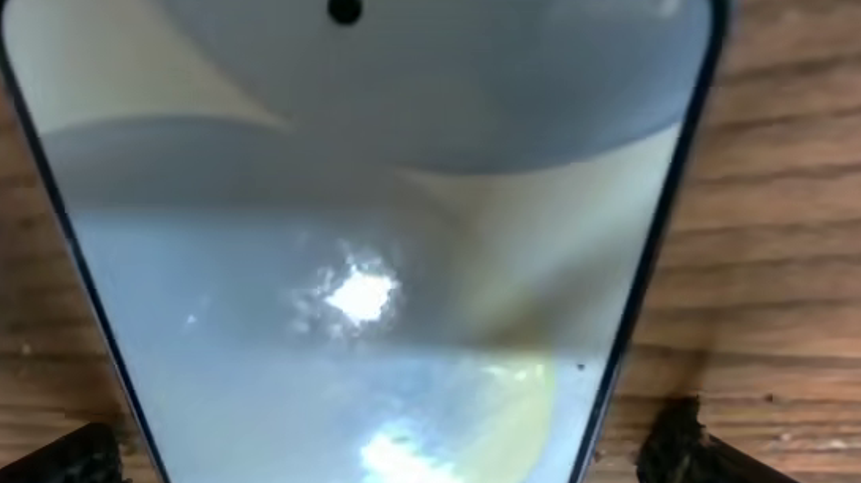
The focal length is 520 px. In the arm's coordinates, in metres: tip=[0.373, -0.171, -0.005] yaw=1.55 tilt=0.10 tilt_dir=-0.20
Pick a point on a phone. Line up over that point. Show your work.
Phone: pixel (362, 166)
Spot straight below the gripper: (364, 452)
Gap right in the picture: about 0.000 m
Gap up in the picture: about 0.057 m
Picture right, in the arm's axes = (cos(yaw), sin(yaw)) = (cos(1.55), sin(1.55)) = (0.021, 1.000)
Picture up, in the arm's axes = (-sin(yaw), cos(yaw)) = (-1.000, 0.021)
Move = gap right * picture right + gap up * picture up = 0.000 * (0.021, 1.000) + 0.057 * (-1.000, 0.021) = (-0.057, 0.001) m
Goal = tip + move = (0.373, -0.171) + (-0.057, 0.001) = (0.316, -0.170) m
Distance to move = sqrt((-0.057)^2 + 0.001^2) = 0.057 m
Already lined up (within 0.02 m)? 0.057 >= 0.02, so no
